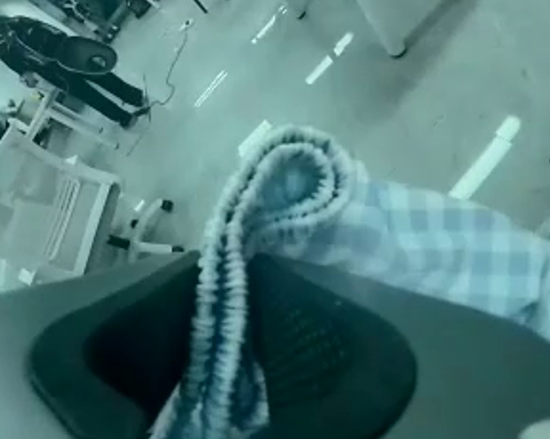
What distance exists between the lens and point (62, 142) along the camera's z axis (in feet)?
12.911

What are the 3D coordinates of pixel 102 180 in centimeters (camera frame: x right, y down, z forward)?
(-75.3, -13.0, 113.4)

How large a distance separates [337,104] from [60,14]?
5.550 meters

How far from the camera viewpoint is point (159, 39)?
2674 millimetres

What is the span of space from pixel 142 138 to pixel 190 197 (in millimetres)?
981

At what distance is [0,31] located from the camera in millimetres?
1226

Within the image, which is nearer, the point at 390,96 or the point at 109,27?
the point at 390,96

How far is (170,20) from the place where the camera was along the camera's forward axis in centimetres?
266.7

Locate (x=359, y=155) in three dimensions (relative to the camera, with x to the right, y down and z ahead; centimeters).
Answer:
(29.4, -20.5, 96.6)

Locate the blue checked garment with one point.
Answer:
[474,254]

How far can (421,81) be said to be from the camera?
2.838 ft

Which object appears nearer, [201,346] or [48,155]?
[201,346]

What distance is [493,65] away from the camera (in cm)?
71.8

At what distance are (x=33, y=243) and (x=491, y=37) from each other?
1.817m

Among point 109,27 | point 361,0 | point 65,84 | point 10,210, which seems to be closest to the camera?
point 361,0

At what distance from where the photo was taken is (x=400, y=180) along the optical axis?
869mm

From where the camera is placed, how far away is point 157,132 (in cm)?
193.6

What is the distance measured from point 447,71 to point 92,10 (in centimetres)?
571.4
